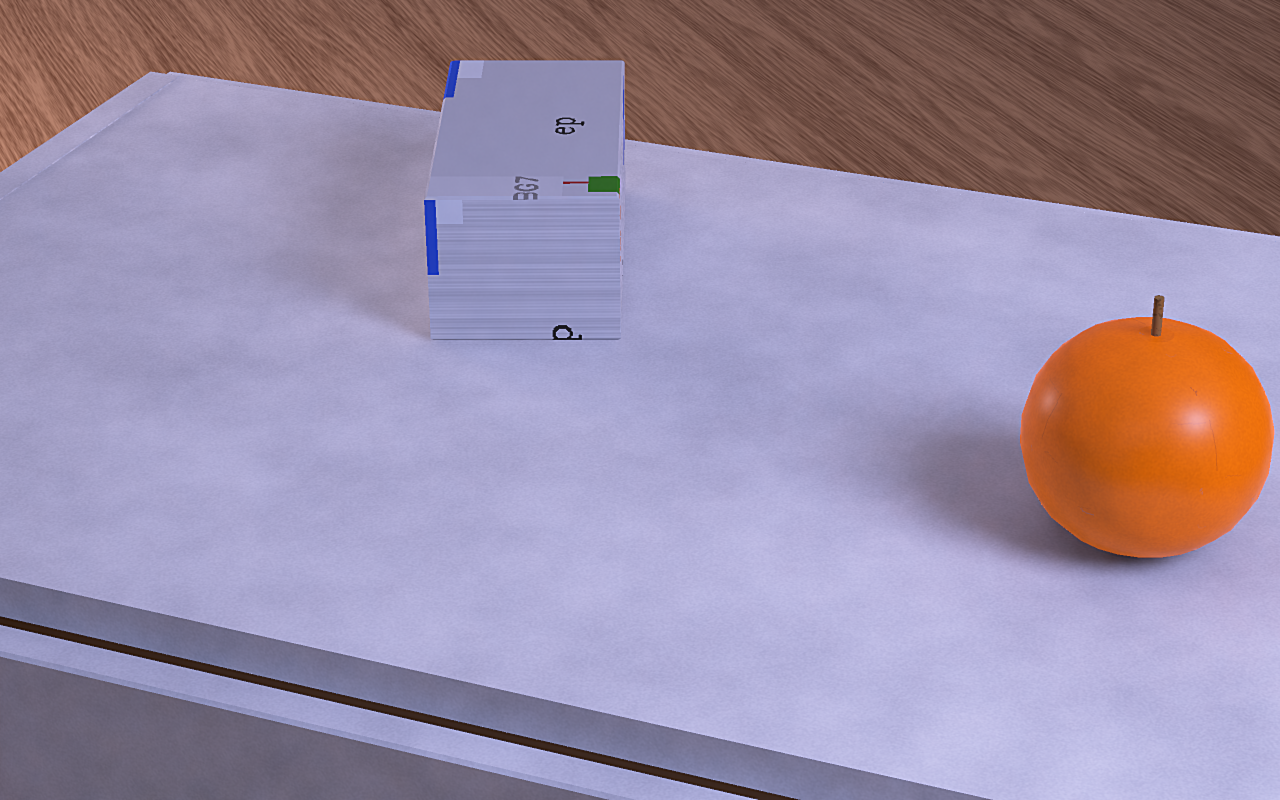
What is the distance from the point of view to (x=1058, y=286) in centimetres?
81.7

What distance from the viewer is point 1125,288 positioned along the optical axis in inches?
32.11

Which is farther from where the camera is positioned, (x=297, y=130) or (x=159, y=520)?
(x=297, y=130)

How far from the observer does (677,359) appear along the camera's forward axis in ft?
2.547

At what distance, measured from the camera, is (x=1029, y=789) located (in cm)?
59.4

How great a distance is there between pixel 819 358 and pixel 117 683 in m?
0.230

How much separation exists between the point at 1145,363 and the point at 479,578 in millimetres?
173

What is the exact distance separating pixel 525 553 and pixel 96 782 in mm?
123

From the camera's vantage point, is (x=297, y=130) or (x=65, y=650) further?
(x=297, y=130)

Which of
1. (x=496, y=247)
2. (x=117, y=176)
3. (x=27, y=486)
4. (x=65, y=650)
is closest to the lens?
(x=65, y=650)

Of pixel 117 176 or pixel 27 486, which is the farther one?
pixel 117 176

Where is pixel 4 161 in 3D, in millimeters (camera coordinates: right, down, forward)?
(-440, -165, 1855)

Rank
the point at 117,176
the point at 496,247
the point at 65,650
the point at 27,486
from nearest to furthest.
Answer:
1. the point at 65,650
2. the point at 27,486
3. the point at 496,247
4. the point at 117,176

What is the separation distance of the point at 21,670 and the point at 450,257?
18.1cm

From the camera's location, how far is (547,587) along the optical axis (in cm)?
66.9

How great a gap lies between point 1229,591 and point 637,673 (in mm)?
151

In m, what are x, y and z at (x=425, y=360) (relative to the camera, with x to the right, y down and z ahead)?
(-0.062, -0.011, 0.777)

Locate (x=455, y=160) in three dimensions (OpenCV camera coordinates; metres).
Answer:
(-0.054, -0.071, 0.788)

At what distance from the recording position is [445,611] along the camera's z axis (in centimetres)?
65.9

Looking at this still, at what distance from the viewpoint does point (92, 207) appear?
87.3cm

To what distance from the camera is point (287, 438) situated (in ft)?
2.416

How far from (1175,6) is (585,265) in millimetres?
1433

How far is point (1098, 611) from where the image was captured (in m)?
0.658
